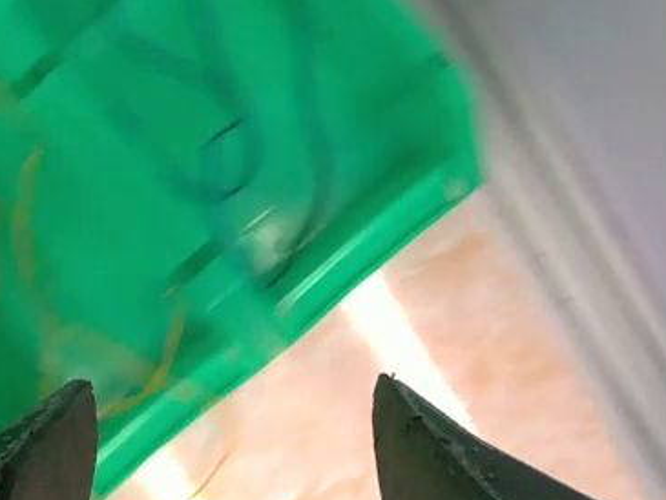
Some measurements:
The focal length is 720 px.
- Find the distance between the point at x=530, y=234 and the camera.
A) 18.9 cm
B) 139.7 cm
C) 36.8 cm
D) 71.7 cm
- C)
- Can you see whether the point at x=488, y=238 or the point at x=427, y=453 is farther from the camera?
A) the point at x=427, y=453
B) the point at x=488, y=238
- B)
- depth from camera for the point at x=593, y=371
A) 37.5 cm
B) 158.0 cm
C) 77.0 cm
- A)
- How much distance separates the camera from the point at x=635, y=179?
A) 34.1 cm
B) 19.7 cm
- A)
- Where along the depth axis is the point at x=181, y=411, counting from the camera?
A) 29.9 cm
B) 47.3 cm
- A)
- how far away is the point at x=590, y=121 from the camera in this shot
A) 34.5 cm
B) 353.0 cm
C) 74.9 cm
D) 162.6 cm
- A)
